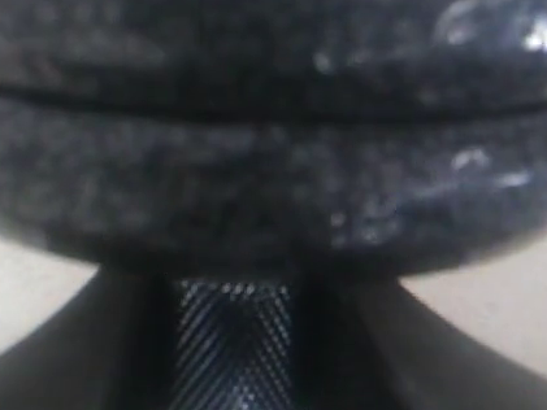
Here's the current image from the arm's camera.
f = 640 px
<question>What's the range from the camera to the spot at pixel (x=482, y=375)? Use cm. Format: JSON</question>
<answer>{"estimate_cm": 7.6}</answer>
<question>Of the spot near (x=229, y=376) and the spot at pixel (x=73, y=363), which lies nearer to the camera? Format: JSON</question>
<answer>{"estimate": "spot at pixel (x=73, y=363)"}</answer>
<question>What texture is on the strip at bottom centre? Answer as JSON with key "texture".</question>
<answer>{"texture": "fine diagonal ridges"}</answer>
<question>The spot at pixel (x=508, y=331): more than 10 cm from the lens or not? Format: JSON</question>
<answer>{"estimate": true}</answer>
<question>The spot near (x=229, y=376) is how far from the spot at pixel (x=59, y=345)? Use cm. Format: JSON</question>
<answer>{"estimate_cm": 2.8}</answer>
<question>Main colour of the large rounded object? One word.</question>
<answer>Black</answer>
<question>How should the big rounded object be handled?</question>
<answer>Grip it steadily and gently, as its smooth surface may be slippery.</answer>
